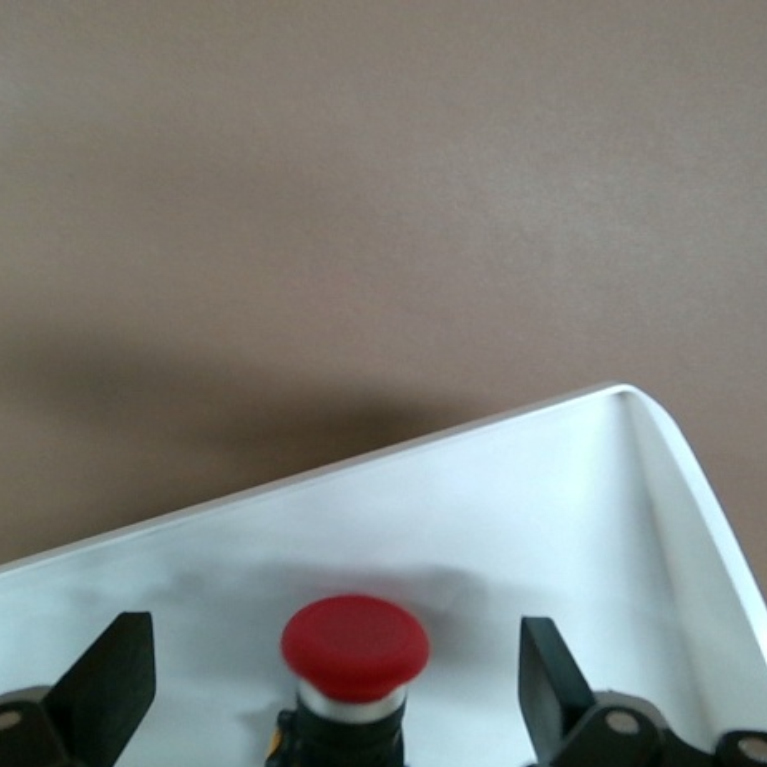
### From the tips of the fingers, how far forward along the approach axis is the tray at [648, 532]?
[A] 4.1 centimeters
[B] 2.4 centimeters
[B] 2.4 centimeters

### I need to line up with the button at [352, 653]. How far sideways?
right by 0.2 centimeters

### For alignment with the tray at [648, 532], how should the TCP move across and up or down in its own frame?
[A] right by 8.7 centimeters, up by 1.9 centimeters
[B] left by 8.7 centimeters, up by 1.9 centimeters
[A] right by 8.7 centimeters, up by 1.9 centimeters

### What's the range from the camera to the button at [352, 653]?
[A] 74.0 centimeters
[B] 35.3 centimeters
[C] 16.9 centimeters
[C] 16.9 centimeters

